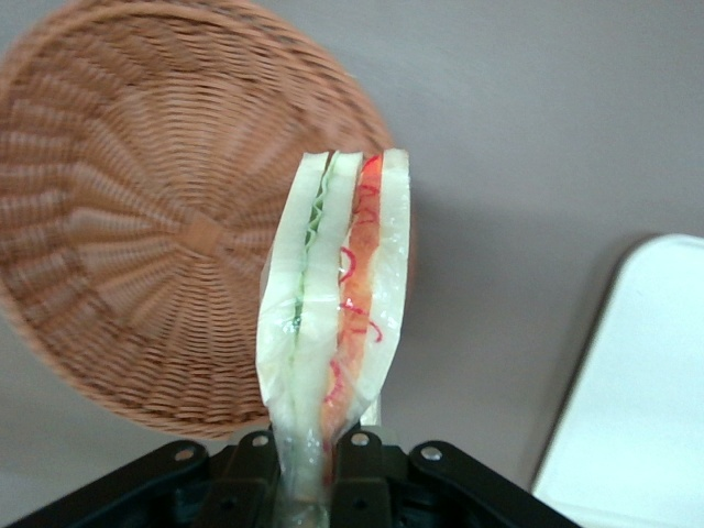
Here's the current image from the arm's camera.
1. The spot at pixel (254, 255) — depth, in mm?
313
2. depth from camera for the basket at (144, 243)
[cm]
31.9
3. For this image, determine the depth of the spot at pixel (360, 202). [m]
0.150
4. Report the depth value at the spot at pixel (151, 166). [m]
0.301
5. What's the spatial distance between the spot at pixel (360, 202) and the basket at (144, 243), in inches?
9.1
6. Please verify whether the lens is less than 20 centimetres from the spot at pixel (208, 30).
No
